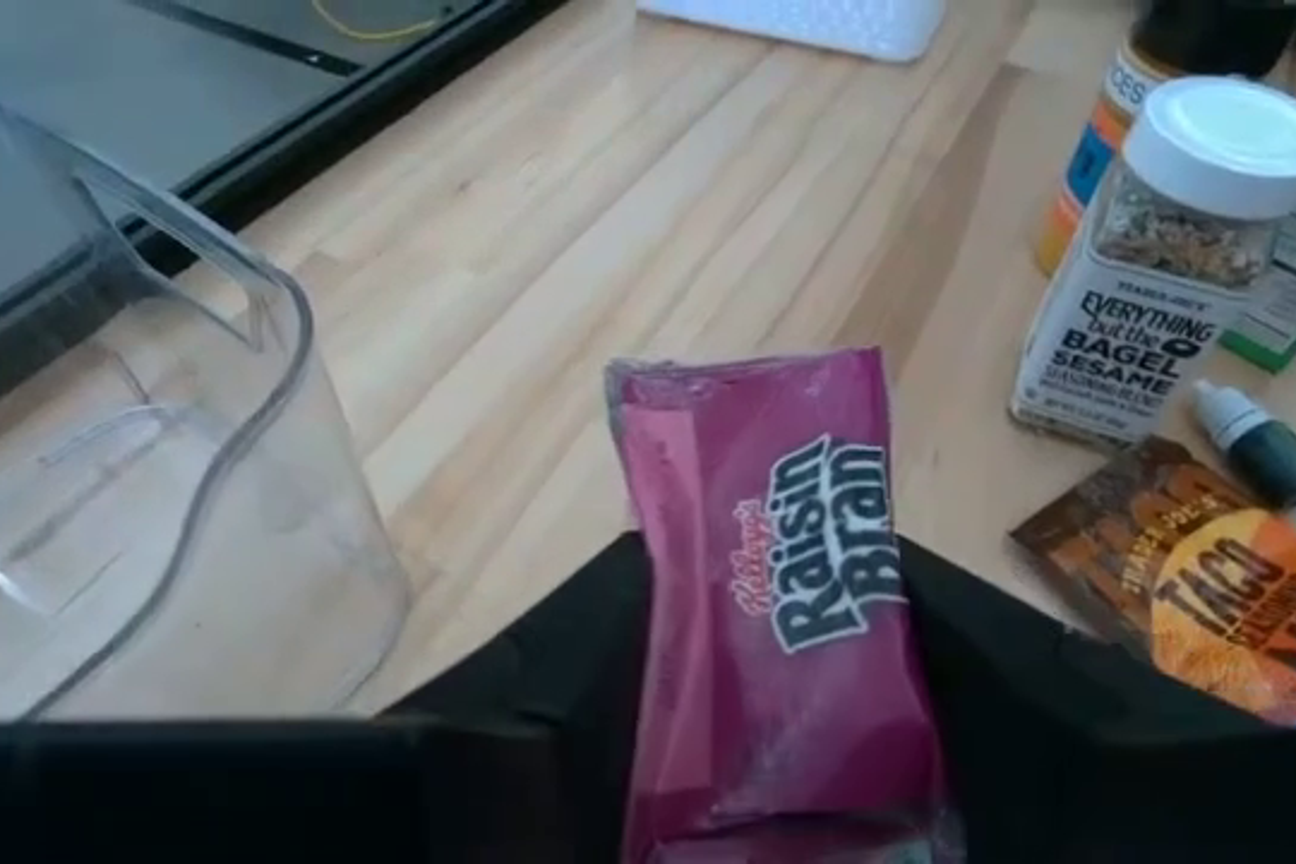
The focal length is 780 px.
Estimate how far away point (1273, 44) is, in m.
0.23
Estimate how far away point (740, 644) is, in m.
0.09
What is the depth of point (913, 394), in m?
0.28
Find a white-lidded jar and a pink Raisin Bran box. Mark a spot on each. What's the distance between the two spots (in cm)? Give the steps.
White-lidded jar: at (1230, 152), depth ≈ 18.1 cm
Pink Raisin Bran box: at (788, 771), depth ≈ 8.2 cm
Difference in the image plane ≈ 15.5 cm
Depth difference = 18.1 - 8.2 = 9.9 cm
Straight-line distance = √(difference in the image plane² + depth difference²) = √(15.5² + 9.9²) = 18.4 cm
